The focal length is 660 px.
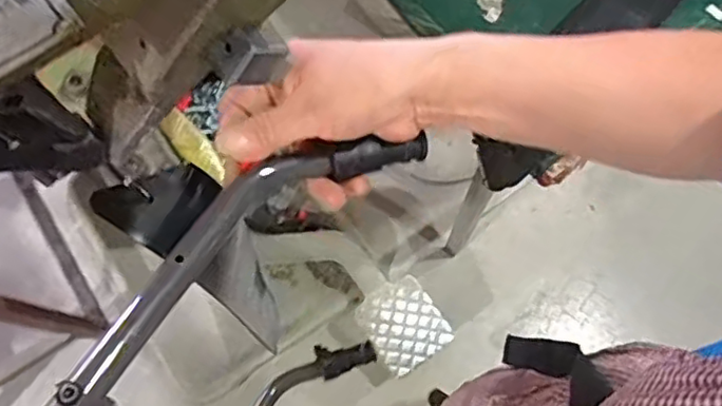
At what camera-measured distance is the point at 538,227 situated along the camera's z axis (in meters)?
1.365

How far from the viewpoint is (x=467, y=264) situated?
1.384 m

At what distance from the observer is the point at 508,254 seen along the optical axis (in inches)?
54.24

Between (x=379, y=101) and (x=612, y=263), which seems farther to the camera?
(x=612, y=263)

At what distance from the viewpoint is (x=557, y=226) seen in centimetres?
135.5

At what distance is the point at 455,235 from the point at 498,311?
0.180 meters

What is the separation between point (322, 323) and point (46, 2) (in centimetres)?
119.8

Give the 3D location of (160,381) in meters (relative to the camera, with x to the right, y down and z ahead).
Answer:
(-0.379, 0.338, 1.260)

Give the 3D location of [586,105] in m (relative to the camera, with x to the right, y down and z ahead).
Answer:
(0.123, -0.053, 0.359)

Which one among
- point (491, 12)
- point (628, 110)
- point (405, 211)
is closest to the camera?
point (628, 110)

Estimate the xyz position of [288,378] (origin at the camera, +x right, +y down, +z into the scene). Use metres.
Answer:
(-0.075, 0.181, 0.684)

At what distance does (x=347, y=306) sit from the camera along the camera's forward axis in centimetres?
132.2

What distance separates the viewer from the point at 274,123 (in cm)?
36.1

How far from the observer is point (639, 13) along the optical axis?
2.001ft

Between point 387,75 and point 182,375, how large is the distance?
3.504 feet

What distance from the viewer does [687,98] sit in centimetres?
34.0

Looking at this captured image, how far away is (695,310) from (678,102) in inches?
43.85

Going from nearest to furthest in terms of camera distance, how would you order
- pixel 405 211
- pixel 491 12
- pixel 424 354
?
1. pixel 491 12
2. pixel 424 354
3. pixel 405 211

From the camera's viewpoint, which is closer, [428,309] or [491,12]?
[491,12]

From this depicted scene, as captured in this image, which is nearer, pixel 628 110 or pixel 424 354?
pixel 628 110

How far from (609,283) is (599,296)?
3.6cm

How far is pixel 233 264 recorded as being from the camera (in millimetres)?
1261

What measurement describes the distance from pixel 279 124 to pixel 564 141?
164 mm
